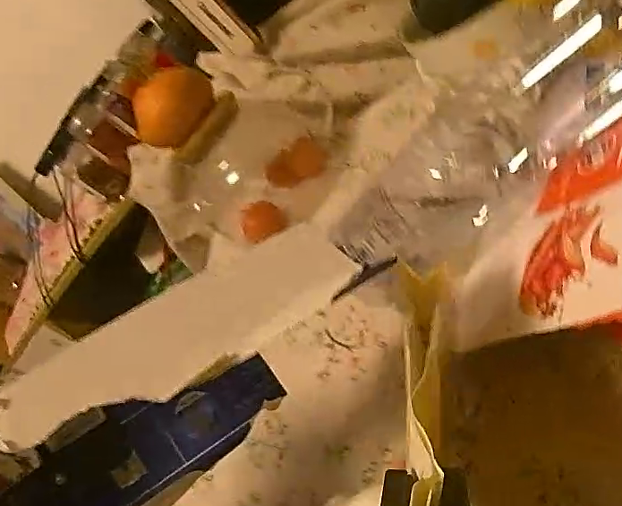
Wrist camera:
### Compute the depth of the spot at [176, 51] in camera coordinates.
About 79.7 cm from the camera.

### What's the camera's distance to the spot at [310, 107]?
Looks like 59.5 cm.

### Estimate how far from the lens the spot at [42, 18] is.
Depth: 92.3 cm.

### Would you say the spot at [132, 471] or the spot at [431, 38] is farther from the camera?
The spot at [431, 38] is the farther one.

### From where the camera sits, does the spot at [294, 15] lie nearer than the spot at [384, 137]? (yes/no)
no

